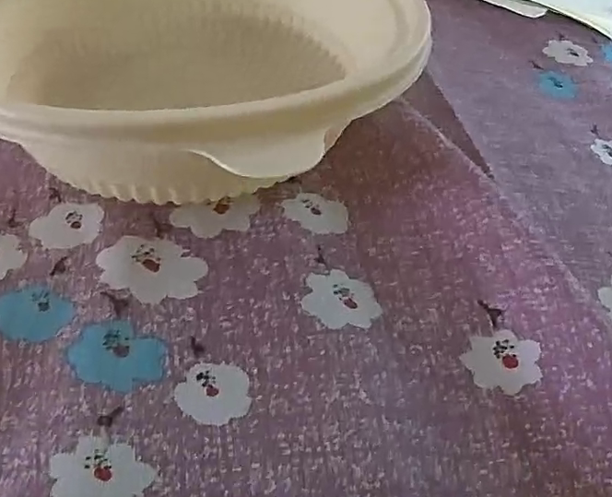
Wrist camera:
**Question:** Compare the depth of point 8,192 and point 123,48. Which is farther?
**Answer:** Point 123,48

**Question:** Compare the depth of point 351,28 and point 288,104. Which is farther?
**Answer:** Point 351,28

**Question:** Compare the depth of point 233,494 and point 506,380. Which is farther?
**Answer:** Point 506,380

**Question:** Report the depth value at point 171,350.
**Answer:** Approx. 127 millimetres

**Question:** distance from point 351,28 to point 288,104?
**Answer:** Approx. 93 millimetres

